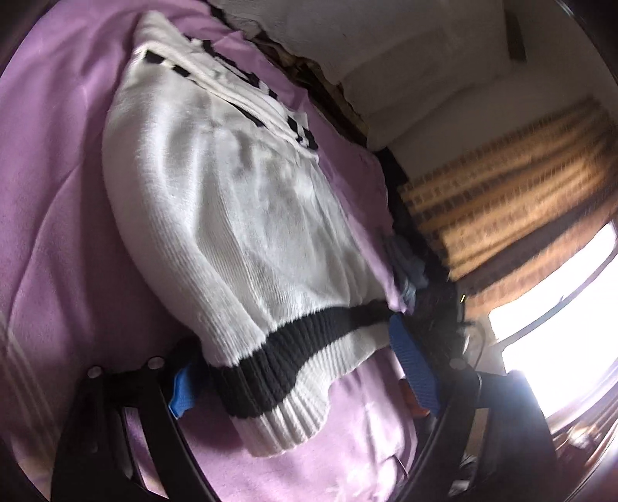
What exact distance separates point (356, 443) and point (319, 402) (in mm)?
93

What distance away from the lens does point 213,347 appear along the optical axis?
82mm

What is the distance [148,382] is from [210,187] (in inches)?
4.58

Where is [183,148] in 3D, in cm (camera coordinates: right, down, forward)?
(-8.0, -6.8, 12.8)

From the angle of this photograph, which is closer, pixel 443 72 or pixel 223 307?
pixel 223 307

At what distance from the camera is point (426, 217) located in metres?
0.761

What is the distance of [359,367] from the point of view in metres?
0.203

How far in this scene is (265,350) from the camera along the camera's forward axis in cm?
9.8

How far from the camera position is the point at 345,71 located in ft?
1.889

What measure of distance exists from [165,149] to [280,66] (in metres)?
0.695

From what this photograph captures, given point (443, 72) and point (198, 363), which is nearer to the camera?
point (198, 363)

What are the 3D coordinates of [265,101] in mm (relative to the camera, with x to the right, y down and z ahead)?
(-63, -232, 306)

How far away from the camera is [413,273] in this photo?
0.458m

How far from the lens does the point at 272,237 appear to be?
179mm

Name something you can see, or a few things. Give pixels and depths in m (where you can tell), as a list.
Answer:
- purple bedspread [58,232]
- orange curtain [502,201]: 0.681 m

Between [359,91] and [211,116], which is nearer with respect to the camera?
[211,116]

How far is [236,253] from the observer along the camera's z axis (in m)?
0.131
